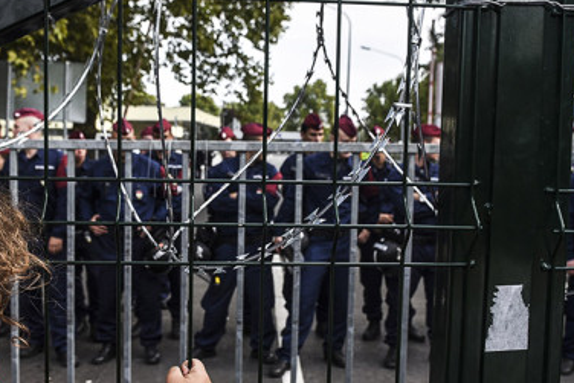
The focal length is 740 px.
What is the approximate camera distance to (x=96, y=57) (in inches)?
71.7

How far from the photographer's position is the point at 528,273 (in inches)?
67.5

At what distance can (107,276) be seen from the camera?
6222 millimetres

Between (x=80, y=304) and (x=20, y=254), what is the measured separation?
6646 millimetres

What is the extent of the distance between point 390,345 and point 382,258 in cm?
79

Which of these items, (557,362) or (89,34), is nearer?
(557,362)

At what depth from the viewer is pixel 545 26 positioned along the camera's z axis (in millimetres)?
1687

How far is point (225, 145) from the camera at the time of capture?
11.4ft

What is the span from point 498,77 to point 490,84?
0.02 meters

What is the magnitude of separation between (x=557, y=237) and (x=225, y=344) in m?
5.70

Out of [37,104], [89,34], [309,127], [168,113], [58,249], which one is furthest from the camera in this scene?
[168,113]

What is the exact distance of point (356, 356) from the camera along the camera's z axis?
6612 millimetres

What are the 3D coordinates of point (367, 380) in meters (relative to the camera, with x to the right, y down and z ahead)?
(0.63, 1.49, 5.81)

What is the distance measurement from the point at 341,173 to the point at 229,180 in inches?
148

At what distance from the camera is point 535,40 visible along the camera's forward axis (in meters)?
1.68

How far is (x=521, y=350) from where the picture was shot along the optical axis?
1726 millimetres

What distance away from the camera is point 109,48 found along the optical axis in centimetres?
1137

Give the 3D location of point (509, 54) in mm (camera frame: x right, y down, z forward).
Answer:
(491, -303, 1673)

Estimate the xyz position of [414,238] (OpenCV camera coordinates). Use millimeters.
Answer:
(1025, 385, 6000)

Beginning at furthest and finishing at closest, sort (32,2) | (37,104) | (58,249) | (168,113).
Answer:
(168,113) → (37,104) → (58,249) → (32,2)

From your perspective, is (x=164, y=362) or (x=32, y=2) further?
(x=164, y=362)

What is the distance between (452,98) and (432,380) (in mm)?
702

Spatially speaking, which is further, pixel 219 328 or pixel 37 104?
pixel 37 104
